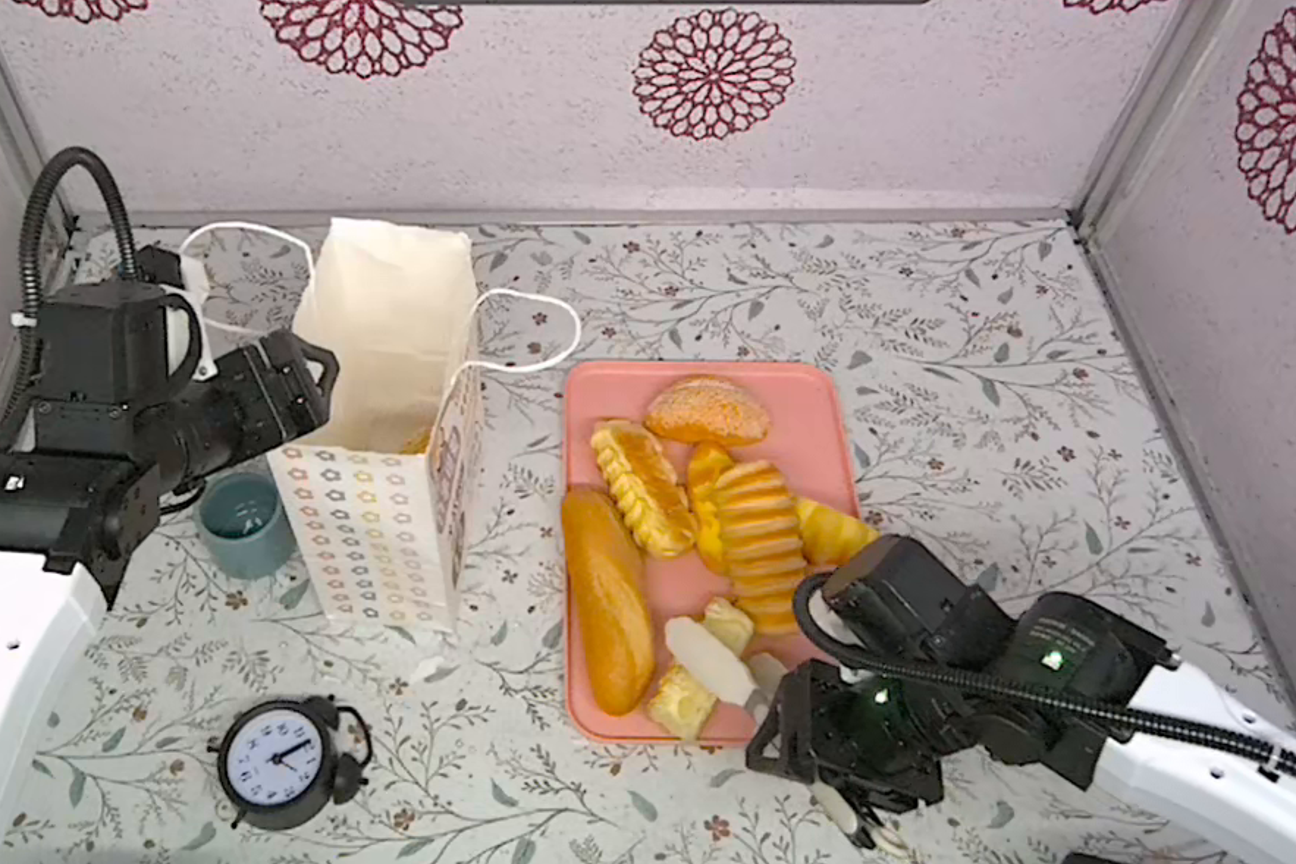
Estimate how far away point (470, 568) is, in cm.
96.7
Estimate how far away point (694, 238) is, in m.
1.23
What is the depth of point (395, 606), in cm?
90.7
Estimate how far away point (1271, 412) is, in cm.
100.5
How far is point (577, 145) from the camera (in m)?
1.22
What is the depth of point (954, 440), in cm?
105.9
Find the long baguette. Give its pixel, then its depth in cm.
(614, 583), 89.8 cm
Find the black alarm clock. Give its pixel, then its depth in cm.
(286, 763), 83.2 cm
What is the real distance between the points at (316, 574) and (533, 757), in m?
0.22
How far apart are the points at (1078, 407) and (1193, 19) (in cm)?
39.3
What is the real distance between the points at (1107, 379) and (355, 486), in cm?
78.9
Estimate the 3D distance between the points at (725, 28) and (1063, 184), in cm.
45.7
